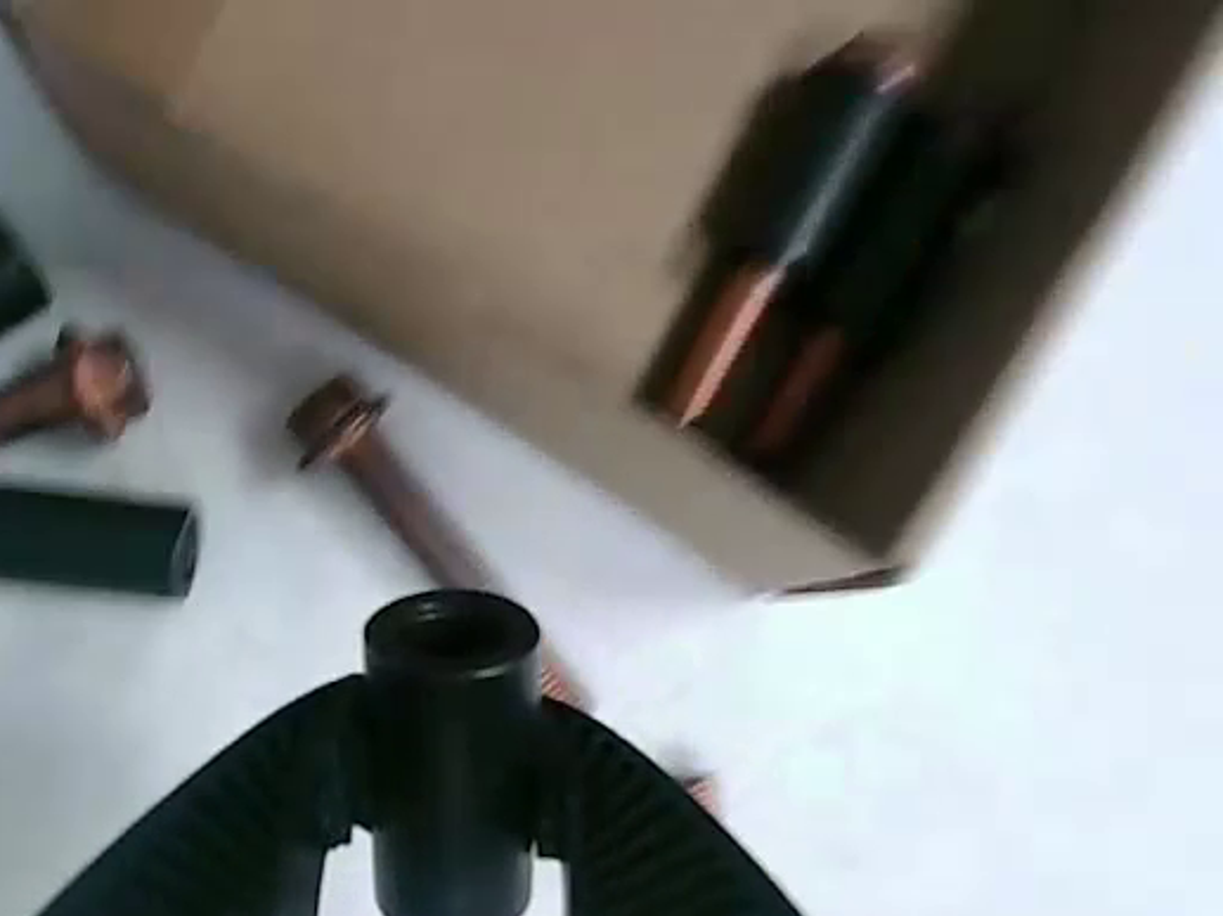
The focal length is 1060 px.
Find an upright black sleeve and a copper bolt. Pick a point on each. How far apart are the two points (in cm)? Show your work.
Upright black sleeve: pixel (450, 699), depth ≈ 11.7 cm
Copper bolt: pixel (386, 486), depth ≈ 18.3 cm
Gap in the image plane ≈ 3.1 cm
Depth gap = 18.3 − 11.7 = 6.6 cm
Distance = √(gap in the image plane² + depth gap²) = √(3.1² + 6.6²) = 7.3 cm
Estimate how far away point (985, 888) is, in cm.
20.0
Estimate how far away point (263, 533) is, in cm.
19.2
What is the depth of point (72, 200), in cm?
19.2
